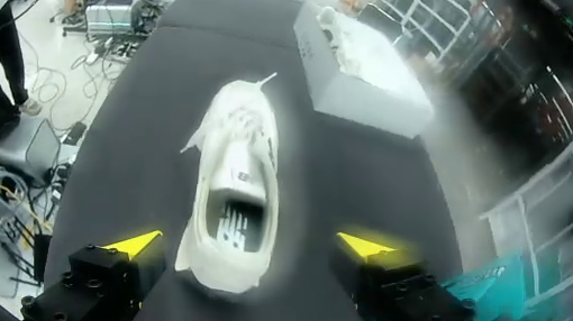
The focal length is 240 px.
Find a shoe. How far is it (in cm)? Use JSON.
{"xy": [230, 232], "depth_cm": 18.1}
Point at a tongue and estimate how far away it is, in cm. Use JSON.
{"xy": [238, 181], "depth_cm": 20.9}
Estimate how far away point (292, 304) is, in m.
0.23
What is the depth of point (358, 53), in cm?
50.2
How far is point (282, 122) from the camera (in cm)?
39.2
